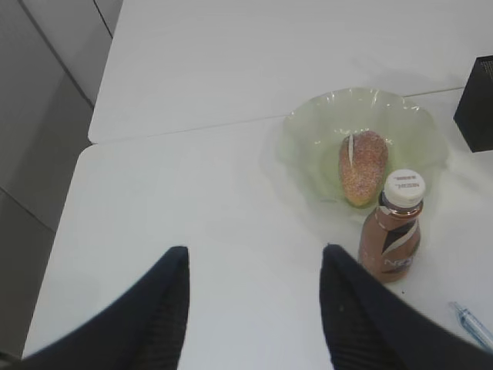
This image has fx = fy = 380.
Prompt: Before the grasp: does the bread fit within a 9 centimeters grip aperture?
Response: Yes

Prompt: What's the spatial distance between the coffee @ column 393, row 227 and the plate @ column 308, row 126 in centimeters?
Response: 24.7

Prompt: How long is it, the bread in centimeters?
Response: 10.3

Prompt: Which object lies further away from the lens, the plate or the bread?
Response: plate

